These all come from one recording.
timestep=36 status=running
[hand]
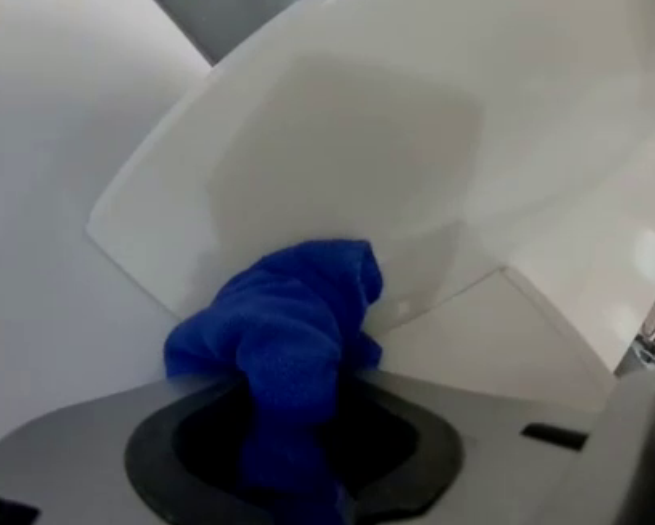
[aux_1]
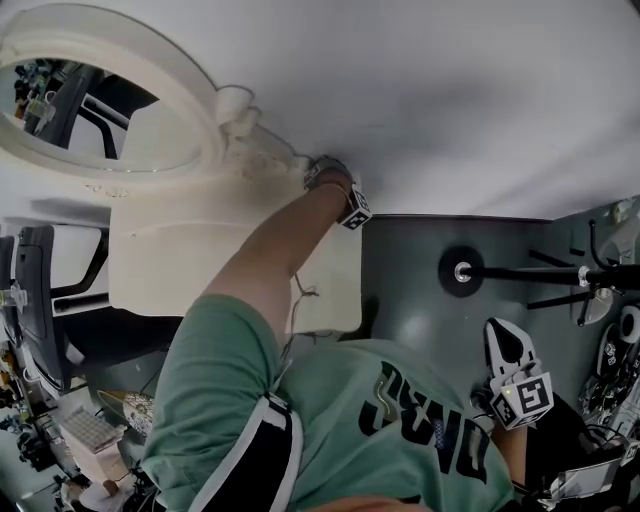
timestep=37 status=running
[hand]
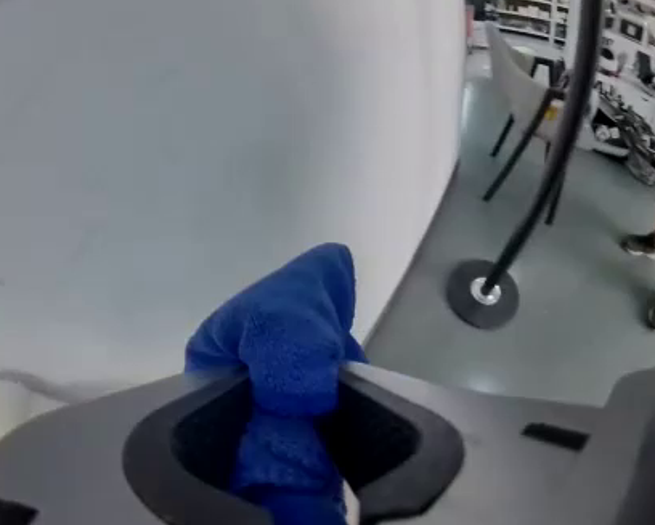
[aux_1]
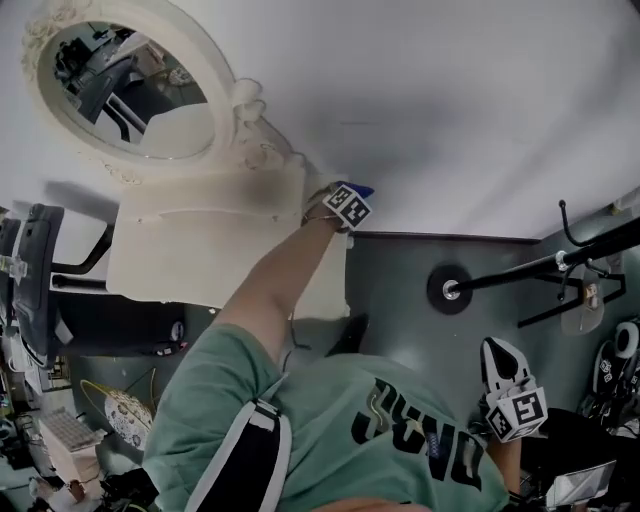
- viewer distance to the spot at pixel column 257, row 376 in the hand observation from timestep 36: 0.079 meters
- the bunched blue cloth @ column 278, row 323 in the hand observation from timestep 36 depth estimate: 0.087 meters
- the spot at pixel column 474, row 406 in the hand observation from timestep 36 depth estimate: 0.061 meters
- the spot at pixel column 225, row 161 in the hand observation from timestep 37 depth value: 0.147 meters
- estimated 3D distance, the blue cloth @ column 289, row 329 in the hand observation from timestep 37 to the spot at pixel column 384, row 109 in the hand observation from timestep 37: 0.347 meters
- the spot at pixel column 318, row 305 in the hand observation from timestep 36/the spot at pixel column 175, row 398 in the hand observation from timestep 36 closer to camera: the spot at pixel column 175, row 398 in the hand observation from timestep 36
